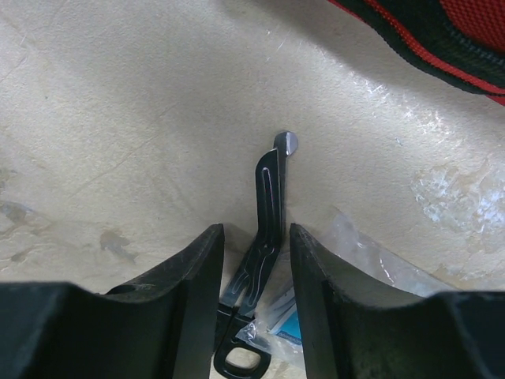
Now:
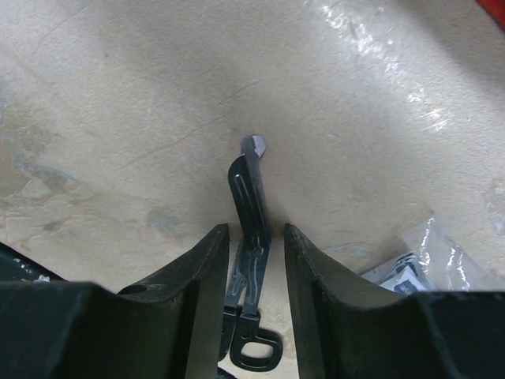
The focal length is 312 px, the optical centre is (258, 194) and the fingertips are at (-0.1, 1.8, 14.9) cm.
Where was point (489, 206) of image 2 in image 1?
[419, 198]
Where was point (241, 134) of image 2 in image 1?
[170, 154]
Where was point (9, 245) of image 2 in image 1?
out of view
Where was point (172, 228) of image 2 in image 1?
[123, 249]
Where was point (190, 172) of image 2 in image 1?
[131, 193]
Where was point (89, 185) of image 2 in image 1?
[45, 214]
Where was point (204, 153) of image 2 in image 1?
[141, 174]
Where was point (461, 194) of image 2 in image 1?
[387, 189]
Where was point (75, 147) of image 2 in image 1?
[29, 181]
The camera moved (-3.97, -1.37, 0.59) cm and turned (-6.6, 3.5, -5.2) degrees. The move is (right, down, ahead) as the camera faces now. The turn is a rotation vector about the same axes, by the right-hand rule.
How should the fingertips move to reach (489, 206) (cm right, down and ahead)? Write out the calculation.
Match in image 1: (419, 198)
Lens distortion: small
With the camera's turn undone = (419, 198) rotated by (6.6, -3.5, 5.2) degrees = (397, 176)
Shift in x = 397 - 489 = -92 px
Pixels from centre = 397 - 258 = 139 px
Depth = (focal length * move right - pixels from centre * move ahead) / shift = (312 * (-3.97) - 139 * 0.59) / (-92) = (-1238.64 - 82.01) / (-92) = -1320.65 / (-92) = 14.4 cm
Right of the camera ≈ 10.9 cm
Down from the camera ≈ 0.6 cm
From the fingertips = (right, down, depth) - fingertips = (10.9, 0.6, 14.4) - (-0.1, 1.8, 14.9) = (11.0, -1.2, -0.5) cm
Between the fingers? no
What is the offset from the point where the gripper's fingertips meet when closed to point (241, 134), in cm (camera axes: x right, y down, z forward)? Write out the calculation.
Match in image 1: (170, 154)
Lens distortion: small
With the camera's turn undone = (170, 154) rotated by (6.6, -3.5, 5.2) degrees = (153, 107)
Shift in x = 153 - 241 = -88 px
Pixels from centre = 153 - 258 = -105 px
Depth = (focal length * move right - pixels from centre * move ahead) / shift = (312 * (-3.97) - (-105) * 0.59) / (-88) = (-1238.64 - (-61.95)) / (-88) = -1176.69 / (-88) = 13.4 cm
Right of the camera = (x - centre x) * depth / focal length = (241 - 258) * 13.4 / 312 = -0.7 cm
Down from the camera = (y - centre y) * depth / focal length = (134 - 194) * 13.4 / 312 = -2.6 cm
From the fingertips = (right, down, depth) - fingertips = (-0.7, -2.6, 13.4) - (-0.1, 1.8, 14.9) = (-0.6, -4.4, -1.5) cm
Between the fingers? no
